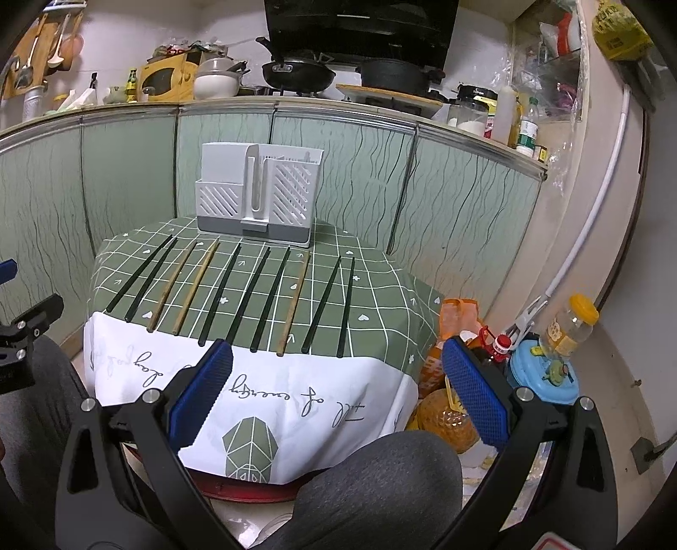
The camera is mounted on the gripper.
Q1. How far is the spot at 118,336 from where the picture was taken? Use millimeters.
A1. 225 mm.

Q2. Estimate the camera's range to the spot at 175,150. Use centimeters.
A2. 83.4 cm.

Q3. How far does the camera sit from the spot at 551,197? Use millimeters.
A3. 557 mm.

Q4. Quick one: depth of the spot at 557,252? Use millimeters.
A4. 534 mm.

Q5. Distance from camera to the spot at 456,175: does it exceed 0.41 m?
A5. Yes.

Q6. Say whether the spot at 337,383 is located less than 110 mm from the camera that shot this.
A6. No.

